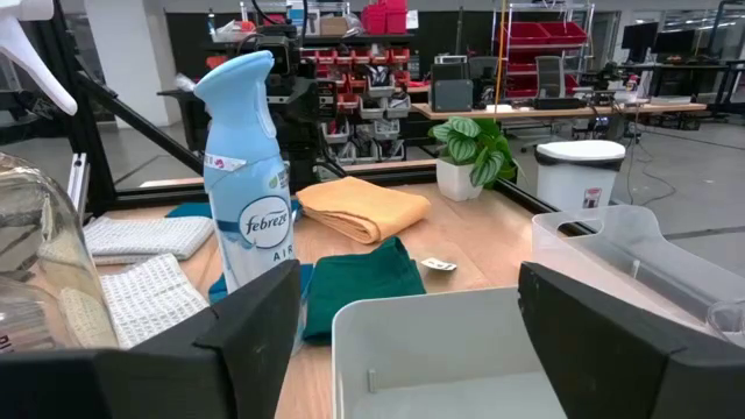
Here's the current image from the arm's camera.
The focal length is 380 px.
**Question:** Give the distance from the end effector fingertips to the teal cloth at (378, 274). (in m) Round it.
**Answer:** 0.31

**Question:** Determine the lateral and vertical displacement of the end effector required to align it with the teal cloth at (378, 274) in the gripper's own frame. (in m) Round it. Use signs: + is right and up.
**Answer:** [-0.01, -0.15]

